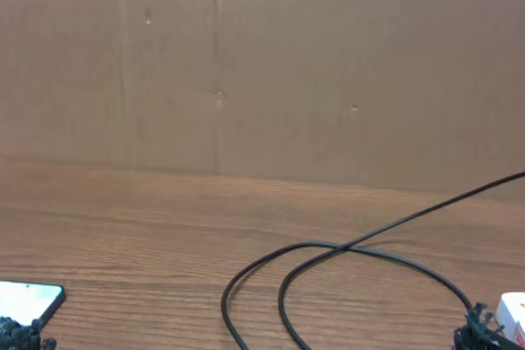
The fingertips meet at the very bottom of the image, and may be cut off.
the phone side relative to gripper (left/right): Left
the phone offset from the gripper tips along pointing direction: 228 mm
